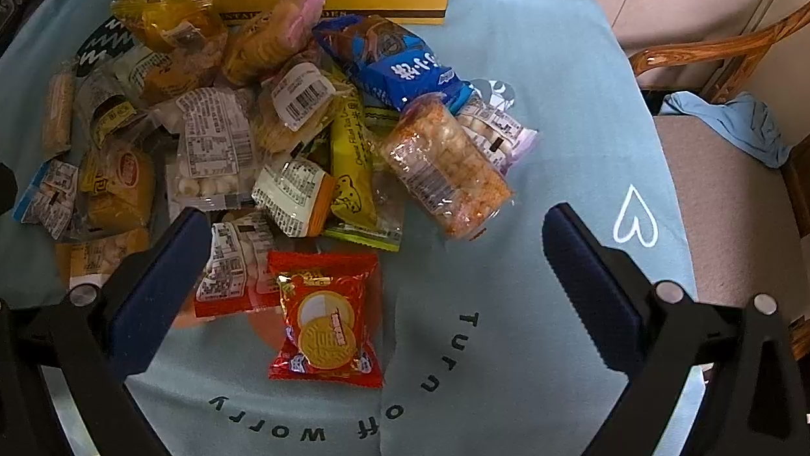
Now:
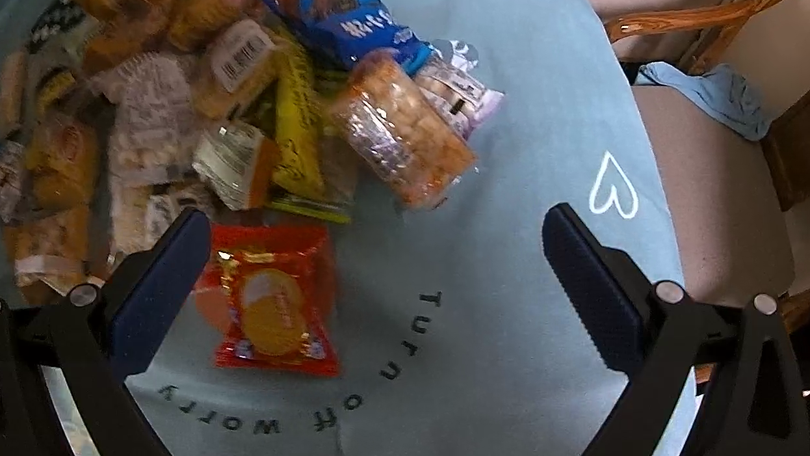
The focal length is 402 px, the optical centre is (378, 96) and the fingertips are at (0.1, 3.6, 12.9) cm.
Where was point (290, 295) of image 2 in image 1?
[343, 314]
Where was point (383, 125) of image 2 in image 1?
[431, 163]
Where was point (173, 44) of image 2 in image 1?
[228, 78]
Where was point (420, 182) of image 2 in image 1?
[463, 214]
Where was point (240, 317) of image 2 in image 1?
[295, 334]
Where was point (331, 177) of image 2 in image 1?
[382, 208]
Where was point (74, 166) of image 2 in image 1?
[132, 191]
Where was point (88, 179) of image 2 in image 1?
[145, 203]
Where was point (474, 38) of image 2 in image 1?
[511, 77]
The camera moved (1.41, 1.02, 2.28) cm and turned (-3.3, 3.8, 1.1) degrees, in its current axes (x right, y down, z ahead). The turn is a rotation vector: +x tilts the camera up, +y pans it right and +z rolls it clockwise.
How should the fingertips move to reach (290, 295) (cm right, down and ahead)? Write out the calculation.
In image 1: (343, 314)
Lens distortion: too large to triangulate
Estimated depth ~ 18.0 cm
Right of the camera ~ -4.4 cm
Down from the camera ~ 9.9 cm
Offset = (right, down, depth) - fingertips = (-4.4, 9.9, 18.0) - (0.1, 3.6, 12.9) = (-4.5, 6.3, 5.1) cm
Would the fingertips close on that exact spot? no
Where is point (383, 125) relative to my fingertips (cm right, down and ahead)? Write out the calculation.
In image 1: (431, 163)
Lens distortion: too large to triangulate
Estimated depth ~ 21.1 cm
Right of the camera = (x - centre x) * depth / focal length = (383 - 378) * 21.1 / 402 = 0.3 cm
Down from the camera = (y - centre y) * depth / focal length = (125 - 96) * 21.1 / 402 = 1.5 cm
Offset = (right, down, depth) - fingertips = (0.3, 1.5, 21.1) - (0.1, 3.6, 12.9) = (0.2, -2.1, 8.2) cm
Would the fingertips close on that exact spot? no
